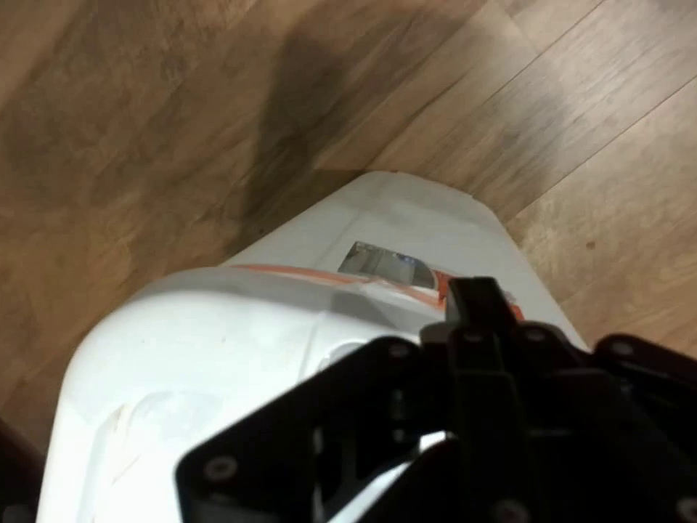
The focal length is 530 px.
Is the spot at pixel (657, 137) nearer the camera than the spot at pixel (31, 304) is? yes
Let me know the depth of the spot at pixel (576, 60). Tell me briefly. Roughly 676 mm.
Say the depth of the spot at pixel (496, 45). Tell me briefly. Depth: 689 mm.
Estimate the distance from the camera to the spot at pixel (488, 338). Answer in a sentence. The spot at pixel (488, 338) sits about 125 mm away.
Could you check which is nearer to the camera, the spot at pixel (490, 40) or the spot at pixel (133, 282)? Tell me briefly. Going with the spot at pixel (490, 40).
